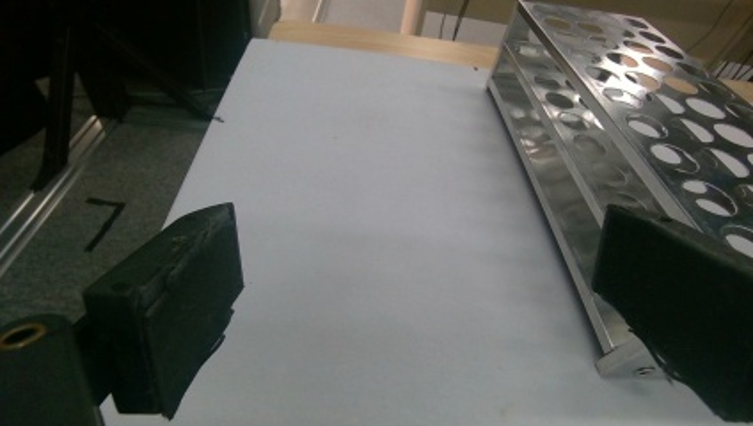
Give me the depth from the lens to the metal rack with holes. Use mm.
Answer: 185 millimetres
